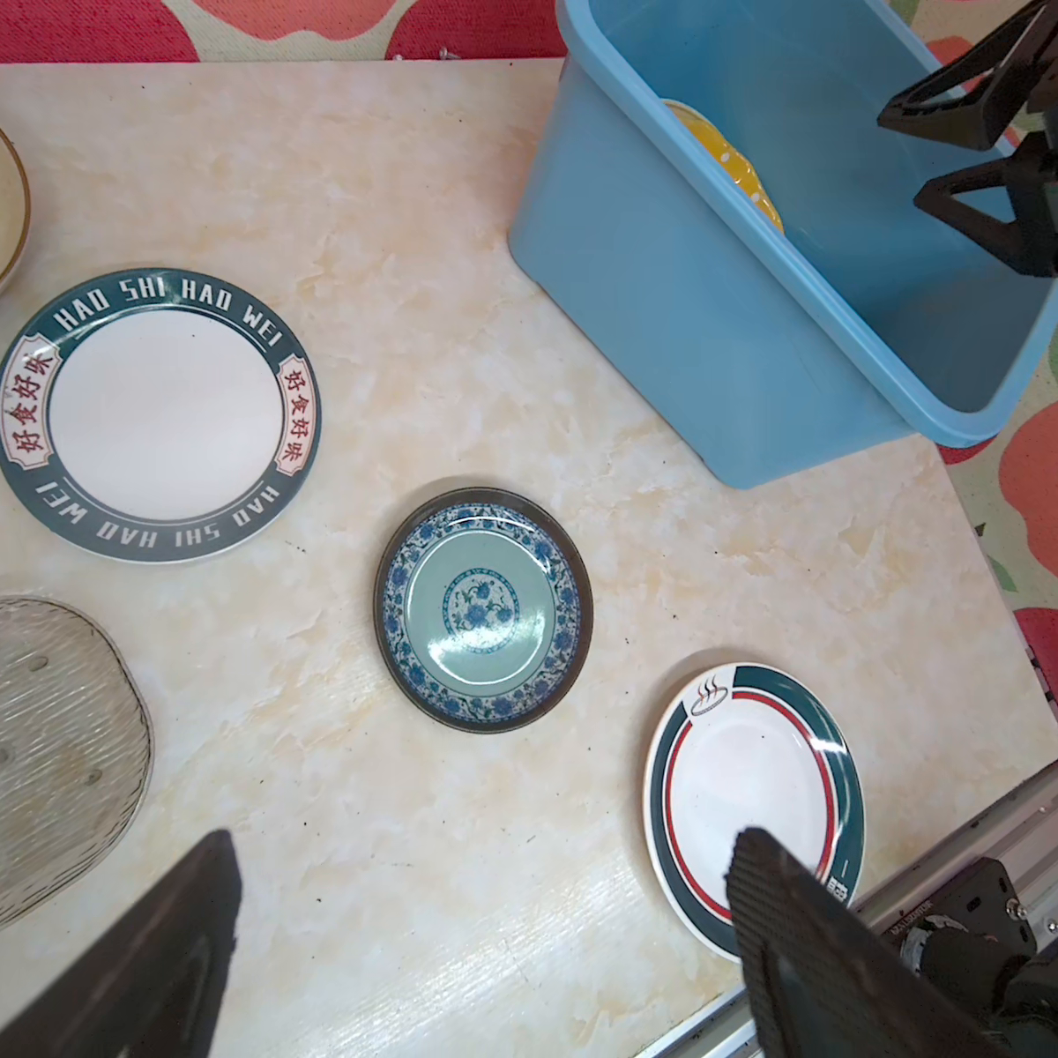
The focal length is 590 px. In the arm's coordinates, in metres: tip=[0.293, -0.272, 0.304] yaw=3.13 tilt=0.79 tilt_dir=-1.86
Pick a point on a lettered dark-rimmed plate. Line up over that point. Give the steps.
Lettered dark-rimmed plate: pixel (158, 412)
Where the gripper would land: (356, 744)
Offset right in the picture ≈ -0.133 m
Offset up in the picture ≈ 0.190 m
Picture right, in the arm's axes = (cos(yaw), sin(yaw)) = (cos(3.13), sin(3.13)) = (-1.000, 0.012)
Picture up, in the arm's axes = (-sin(yaw), cos(yaw)) = (-0.012, -1.000)
Move = offset right * picture right + offset up * picture up = -0.133 * (-1.000, 0.012) + 0.190 * (-0.012, -1.000) = (0.131, -0.192) m
Goal = tip + move = (0.293, -0.272) + (0.131, -0.192) = (0.424, -0.464) m
Distance to move = sqrt(0.131^2 + (-0.192)^2) = 0.232 m
Lined up before the move (within 0.02 m)? 0.232 >= 0.02, so no
